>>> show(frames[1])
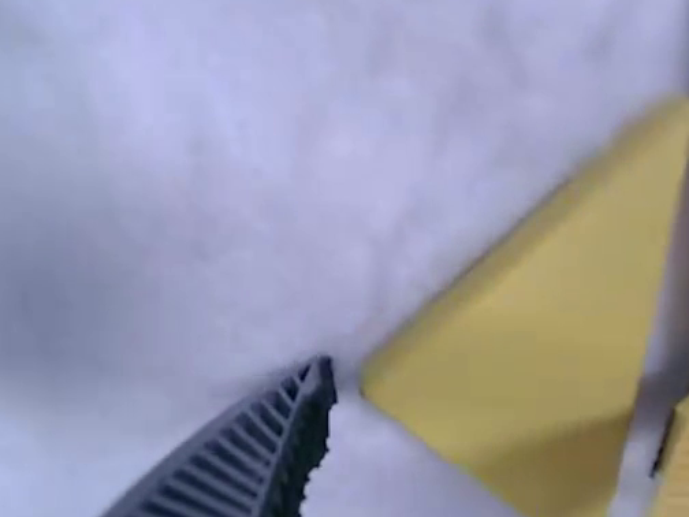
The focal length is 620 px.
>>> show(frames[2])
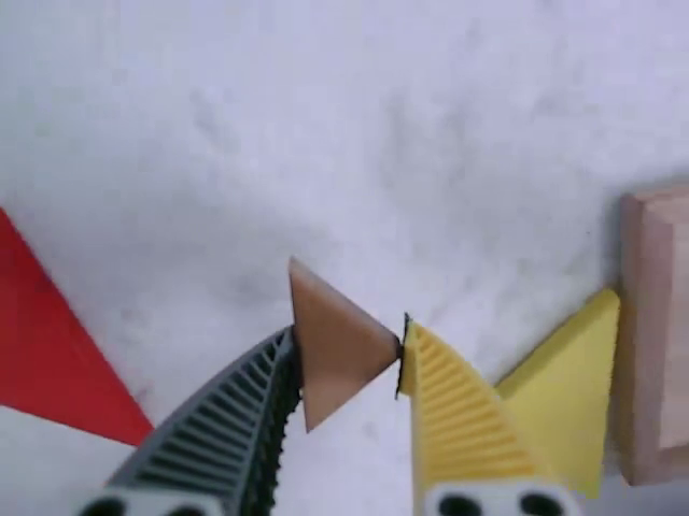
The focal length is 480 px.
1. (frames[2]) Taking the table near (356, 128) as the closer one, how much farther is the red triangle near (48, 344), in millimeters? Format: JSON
{"result_mm": 25}
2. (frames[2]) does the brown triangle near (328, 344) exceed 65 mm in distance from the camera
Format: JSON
{"result": true}
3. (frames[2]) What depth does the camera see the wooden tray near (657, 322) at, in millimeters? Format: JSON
{"result_mm": 155}
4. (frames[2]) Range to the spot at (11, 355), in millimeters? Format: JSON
{"result_mm": 154}
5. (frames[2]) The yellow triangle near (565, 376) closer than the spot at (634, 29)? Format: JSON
{"result": false}
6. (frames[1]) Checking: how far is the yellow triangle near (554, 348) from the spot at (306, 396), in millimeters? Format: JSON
{"result_mm": 44}
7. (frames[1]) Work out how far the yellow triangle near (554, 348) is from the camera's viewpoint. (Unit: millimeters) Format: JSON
{"result_mm": 108}
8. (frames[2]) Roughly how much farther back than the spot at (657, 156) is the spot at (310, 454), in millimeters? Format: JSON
{"result_mm": 54}
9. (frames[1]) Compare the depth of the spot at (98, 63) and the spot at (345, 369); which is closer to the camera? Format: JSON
{"result": "spot at (98, 63)"}
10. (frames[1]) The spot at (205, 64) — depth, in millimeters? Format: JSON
{"result_mm": 94}
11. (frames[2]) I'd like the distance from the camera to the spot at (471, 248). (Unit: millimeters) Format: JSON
{"result_mm": 145}
